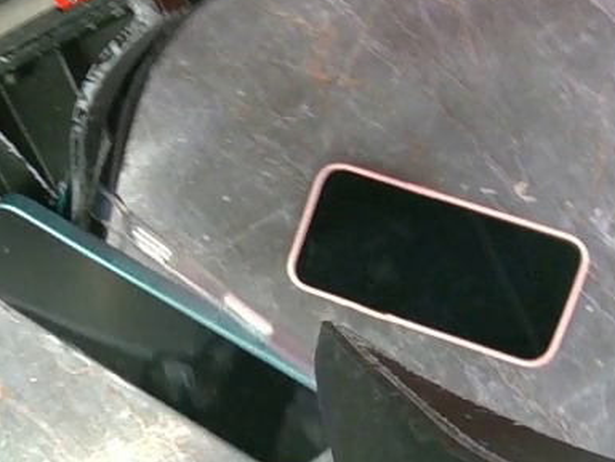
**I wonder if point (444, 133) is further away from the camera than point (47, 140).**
yep

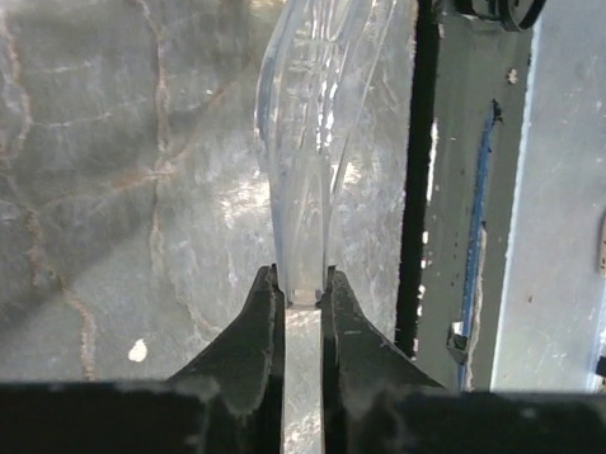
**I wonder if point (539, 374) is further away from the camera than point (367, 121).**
yep

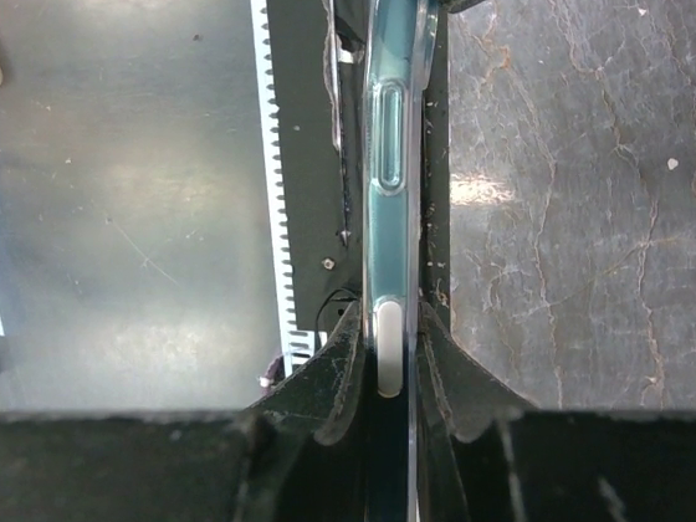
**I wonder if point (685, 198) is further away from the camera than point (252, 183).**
nope

